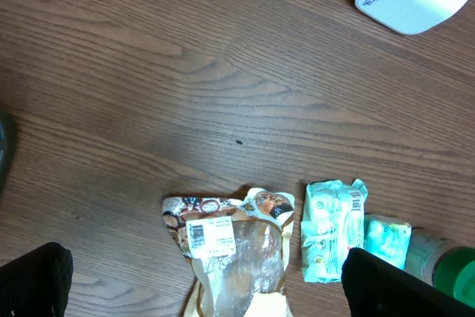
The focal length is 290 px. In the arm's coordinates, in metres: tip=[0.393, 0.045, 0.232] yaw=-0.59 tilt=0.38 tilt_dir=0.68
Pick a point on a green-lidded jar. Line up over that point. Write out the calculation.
Green-lidded jar: pixel (445, 263)
Where the gripper would land: (180, 168)
Gap right in the image ≈ 0.280 m
Gap up in the image ≈ -0.095 m
Image right, in the arm's axes = (cos(yaw), sin(yaw)) = (cos(-0.59), sin(-0.59)) = (0.831, -0.556)
Image up, in the arm's axes = (-sin(yaw), cos(yaw)) = (0.556, 0.831)
Move = gap right × image right + gap up × image up = 0.280 × (0.831, -0.556) + (-0.095) × (0.556, 0.831) = (0.180, -0.235) m
Goal = tip + move = (0.393, 0.045) + (0.180, -0.235) = (0.573, -0.190) m
Length of the move = √(0.180² + (-0.235)²) = 0.296 m
Lined up before the move (within 0.02 m)? 0.296 ≥ 0.02, so no
